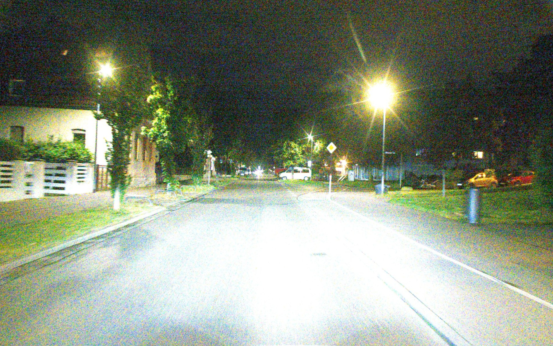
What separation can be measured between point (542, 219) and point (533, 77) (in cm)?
1198

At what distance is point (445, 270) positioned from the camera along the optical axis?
24.1 feet

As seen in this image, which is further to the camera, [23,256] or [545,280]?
[23,256]

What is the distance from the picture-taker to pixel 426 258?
8465mm

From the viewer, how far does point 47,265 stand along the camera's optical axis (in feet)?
24.9

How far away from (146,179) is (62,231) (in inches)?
957

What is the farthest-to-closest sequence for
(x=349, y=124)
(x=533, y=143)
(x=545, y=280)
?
(x=349, y=124), (x=533, y=143), (x=545, y=280)

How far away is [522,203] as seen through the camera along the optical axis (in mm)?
21066

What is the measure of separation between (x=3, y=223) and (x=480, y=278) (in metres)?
10.5

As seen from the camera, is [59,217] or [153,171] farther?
[153,171]

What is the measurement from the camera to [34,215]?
1345 centimetres

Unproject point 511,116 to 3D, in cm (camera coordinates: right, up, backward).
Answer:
(2683, 614, -5449)

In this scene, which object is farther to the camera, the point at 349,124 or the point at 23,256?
the point at 349,124

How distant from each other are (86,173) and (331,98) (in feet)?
152

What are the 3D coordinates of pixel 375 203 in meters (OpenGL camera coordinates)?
(4.80, -1.41, -23.22)

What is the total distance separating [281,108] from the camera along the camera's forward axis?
71.3 metres

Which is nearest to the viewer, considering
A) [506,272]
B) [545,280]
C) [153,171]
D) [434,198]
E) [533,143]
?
[545,280]

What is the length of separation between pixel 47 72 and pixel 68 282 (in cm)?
2668

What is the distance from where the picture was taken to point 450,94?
1855 inches

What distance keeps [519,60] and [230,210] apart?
16287mm

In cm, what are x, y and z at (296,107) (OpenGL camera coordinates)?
(294, 940, -7161)

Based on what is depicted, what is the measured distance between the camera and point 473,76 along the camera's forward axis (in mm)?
50441

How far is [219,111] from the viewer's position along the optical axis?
4723cm
